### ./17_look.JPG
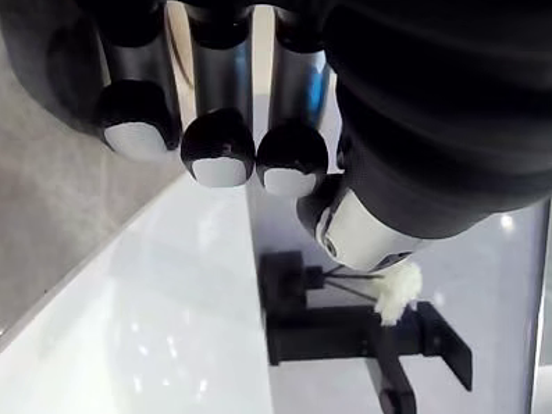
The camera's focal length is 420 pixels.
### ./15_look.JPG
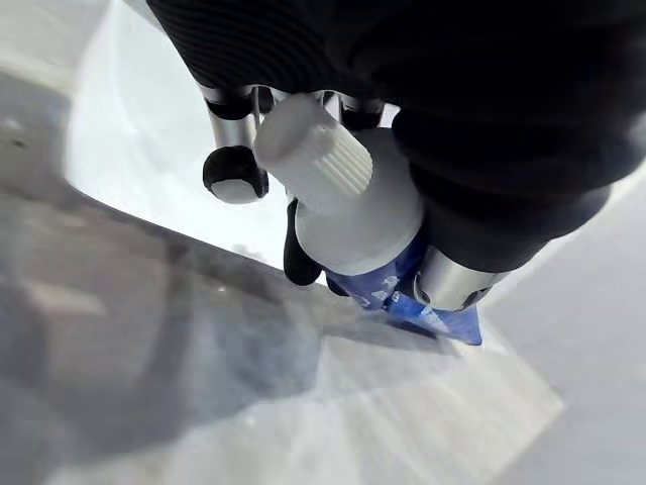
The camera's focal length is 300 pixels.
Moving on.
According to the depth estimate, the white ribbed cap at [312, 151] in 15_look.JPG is 0.070 metres from the camera.
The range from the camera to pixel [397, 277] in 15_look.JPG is 0.097 metres.
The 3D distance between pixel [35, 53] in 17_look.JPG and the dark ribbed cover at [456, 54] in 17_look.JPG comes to 0.076 metres.
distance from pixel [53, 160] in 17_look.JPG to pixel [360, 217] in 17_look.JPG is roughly 0.066 metres
